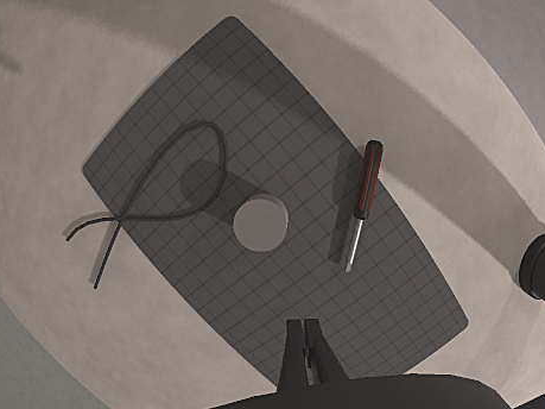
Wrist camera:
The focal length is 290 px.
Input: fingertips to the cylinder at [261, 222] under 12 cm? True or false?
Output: False.
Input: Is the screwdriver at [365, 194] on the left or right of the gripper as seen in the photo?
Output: Right, that's it.
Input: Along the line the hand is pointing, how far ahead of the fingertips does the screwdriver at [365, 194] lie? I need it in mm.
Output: I'd say 174 mm.
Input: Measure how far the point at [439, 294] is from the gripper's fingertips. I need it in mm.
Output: 278 mm in a straight line.
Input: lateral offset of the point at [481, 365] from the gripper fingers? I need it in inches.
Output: Maybe 12.0 in right.
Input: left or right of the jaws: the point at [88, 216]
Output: Left, I think.
